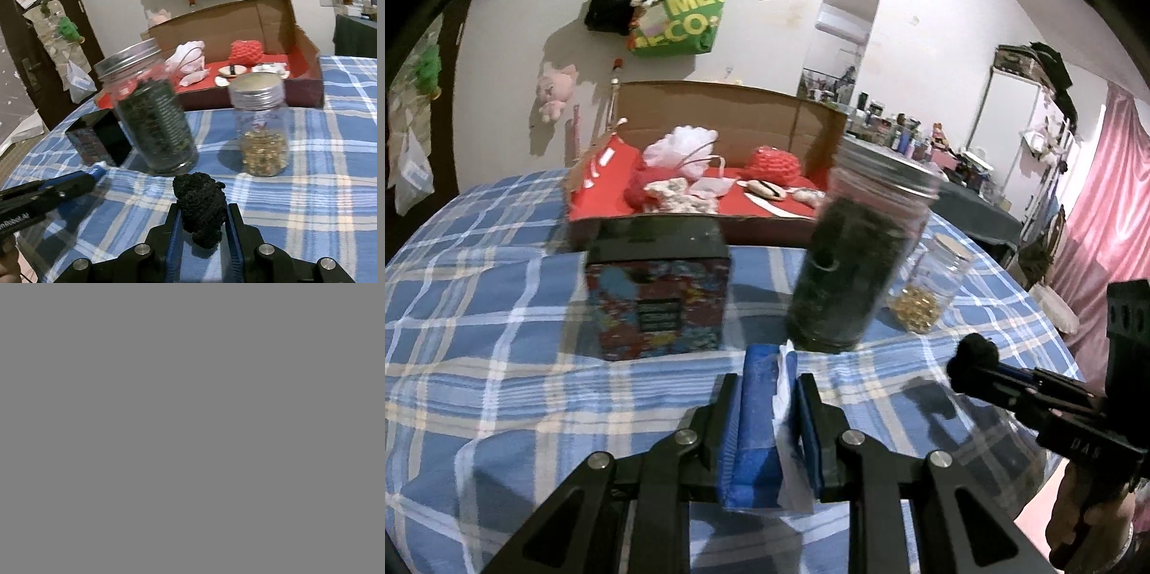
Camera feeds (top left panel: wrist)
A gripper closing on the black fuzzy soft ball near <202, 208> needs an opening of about 24 mm.
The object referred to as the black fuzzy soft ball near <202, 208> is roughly 46 mm long.
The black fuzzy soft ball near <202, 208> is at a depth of 104 mm.
